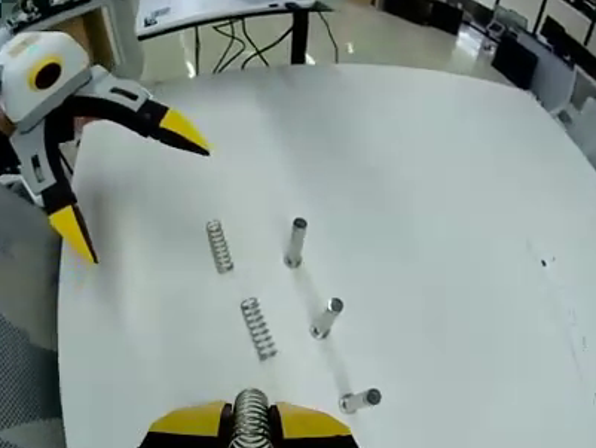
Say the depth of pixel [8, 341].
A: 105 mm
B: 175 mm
B: 175 mm

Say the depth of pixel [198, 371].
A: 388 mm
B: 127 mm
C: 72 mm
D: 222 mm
D: 222 mm

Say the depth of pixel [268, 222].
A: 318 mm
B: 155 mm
A: 318 mm

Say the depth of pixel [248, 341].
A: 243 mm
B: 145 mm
A: 243 mm

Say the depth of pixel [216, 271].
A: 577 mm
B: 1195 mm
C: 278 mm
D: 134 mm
C: 278 mm

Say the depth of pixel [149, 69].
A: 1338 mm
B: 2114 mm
B: 2114 mm

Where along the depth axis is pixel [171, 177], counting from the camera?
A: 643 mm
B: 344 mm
B: 344 mm

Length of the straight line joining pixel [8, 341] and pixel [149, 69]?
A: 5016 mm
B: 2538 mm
B: 2538 mm

